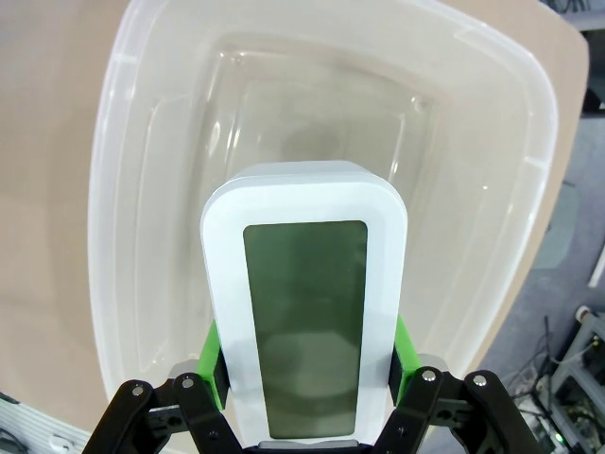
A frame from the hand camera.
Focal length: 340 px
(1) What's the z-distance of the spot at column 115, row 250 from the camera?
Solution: Looks like 6.1 inches.
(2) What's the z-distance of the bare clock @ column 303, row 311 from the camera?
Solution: Looks like 4.3 inches.
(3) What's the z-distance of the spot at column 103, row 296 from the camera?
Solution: Looks like 6.1 inches.
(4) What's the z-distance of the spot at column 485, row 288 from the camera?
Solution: Looks like 7.0 inches.
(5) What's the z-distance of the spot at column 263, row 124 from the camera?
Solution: Looks like 9.0 inches.
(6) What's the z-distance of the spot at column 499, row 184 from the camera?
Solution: Looks like 6.9 inches.
